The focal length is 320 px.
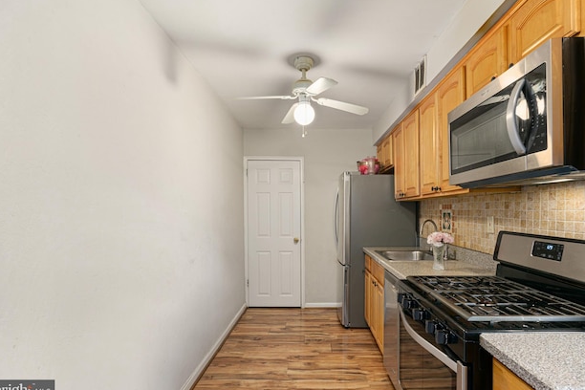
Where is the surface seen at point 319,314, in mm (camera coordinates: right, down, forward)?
(349, 1538, 4096)

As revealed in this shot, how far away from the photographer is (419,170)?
275 centimetres

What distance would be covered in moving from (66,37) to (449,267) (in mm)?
2583

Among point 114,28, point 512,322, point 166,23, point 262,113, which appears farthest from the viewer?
point 262,113

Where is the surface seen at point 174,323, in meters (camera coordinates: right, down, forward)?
(-0.78, 0.85, 2.11)

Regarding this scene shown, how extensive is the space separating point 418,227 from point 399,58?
1.86 meters

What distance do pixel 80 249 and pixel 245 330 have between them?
8.80 ft

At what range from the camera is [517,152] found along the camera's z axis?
1266 millimetres

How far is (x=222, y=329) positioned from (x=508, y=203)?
2.75 metres

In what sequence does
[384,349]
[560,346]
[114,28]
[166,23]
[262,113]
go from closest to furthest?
[560,346] → [114,28] → [166,23] → [384,349] → [262,113]

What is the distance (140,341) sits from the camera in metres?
1.70

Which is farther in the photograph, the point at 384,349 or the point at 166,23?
the point at 384,349

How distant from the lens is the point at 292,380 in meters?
2.52

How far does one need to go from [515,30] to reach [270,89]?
1.97 meters

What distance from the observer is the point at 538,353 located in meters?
0.98

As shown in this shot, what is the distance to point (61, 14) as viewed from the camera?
1200 millimetres

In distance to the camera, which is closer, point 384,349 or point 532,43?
point 532,43

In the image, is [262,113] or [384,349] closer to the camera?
[384,349]

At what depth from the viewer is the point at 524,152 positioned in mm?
1233

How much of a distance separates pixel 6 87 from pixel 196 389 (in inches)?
90.7

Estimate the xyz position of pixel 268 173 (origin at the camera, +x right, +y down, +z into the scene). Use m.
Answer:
(-0.34, -0.30, 4.49)

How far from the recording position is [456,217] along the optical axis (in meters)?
2.69

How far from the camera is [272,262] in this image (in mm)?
4495
